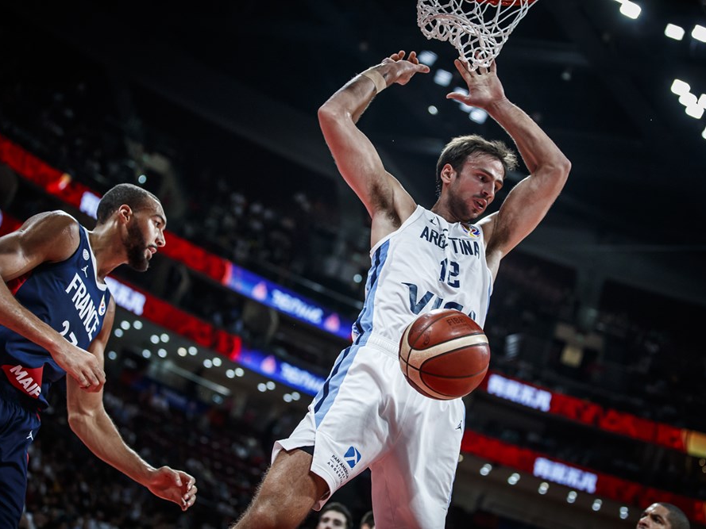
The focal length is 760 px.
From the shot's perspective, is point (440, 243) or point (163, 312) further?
point (163, 312)

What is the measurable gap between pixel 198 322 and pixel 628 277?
1501 cm

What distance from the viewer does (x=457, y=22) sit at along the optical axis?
424cm

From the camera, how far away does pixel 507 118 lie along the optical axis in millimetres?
3737

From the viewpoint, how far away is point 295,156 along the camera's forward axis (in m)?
24.6

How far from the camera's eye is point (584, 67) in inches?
695

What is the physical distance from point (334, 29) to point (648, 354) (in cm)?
1341

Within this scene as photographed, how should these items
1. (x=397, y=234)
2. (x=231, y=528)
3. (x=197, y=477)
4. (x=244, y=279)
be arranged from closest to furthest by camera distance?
(x=231, y=528), (x=397, y=234), (x=197, y=477), (x=244, y=279)

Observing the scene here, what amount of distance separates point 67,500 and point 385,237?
12.1 metres

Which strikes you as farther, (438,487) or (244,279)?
(244,279)

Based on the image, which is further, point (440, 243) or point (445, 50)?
point (445, 50)

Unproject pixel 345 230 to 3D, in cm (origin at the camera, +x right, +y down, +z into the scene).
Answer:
(-25, -109, 2443)

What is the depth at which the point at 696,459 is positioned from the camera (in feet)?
77.3

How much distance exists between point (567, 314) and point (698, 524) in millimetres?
7276

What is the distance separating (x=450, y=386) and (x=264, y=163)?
22.1 metres

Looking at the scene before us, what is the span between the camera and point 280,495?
8.82 ft

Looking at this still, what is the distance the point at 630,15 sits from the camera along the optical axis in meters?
14.1

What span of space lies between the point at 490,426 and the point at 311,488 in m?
20.2

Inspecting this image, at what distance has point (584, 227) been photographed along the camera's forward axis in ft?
85.3

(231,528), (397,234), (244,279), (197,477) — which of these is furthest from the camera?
(244,279)

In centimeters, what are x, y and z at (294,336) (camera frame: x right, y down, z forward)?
(-178, 219, 2312)

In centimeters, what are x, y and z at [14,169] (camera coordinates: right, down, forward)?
(-750, -211, 1700)

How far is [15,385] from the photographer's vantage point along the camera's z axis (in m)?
3.27
